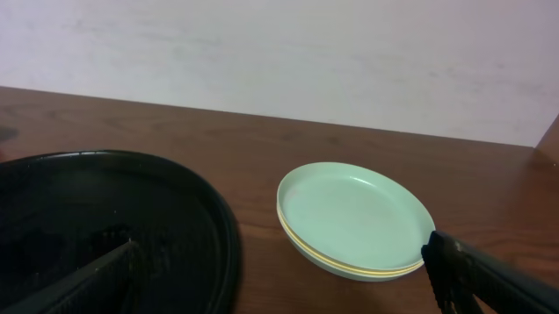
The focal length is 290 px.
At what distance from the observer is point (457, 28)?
52.6 cm

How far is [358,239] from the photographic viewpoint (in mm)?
328

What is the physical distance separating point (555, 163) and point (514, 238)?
34.1 centimetres

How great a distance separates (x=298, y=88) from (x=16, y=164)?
18.20 inches

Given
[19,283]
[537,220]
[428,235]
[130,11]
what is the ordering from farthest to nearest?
[130,11] > [537,220] > [428,235] > [19,283]

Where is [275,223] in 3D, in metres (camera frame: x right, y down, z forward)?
(-0.005, 0.079, 0.340)

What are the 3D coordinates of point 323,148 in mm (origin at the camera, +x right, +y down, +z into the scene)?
(79, -15, 521)

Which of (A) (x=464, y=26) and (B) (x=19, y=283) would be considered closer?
(B) (x=19, y=283)

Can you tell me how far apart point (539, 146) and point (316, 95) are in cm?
50.9

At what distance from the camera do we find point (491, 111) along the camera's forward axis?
603 millimetres

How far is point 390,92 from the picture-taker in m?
0.59

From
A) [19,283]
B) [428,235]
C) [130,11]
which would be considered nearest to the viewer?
[19,283]

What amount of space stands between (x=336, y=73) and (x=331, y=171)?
0.25m

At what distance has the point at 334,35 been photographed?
536mm

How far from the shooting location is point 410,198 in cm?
37.3

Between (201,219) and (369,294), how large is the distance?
0.635 feet

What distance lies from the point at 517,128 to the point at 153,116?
769 mm

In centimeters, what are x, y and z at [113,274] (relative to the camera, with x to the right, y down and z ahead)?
(-4.6, 3.3, 7.9)

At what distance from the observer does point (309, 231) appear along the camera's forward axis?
32.8cm

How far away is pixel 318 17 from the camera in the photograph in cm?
52.2

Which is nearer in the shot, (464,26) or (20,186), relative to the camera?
(20,186)

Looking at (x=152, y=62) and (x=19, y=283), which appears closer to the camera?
(x=19, y=283)

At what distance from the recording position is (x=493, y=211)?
1.348ft
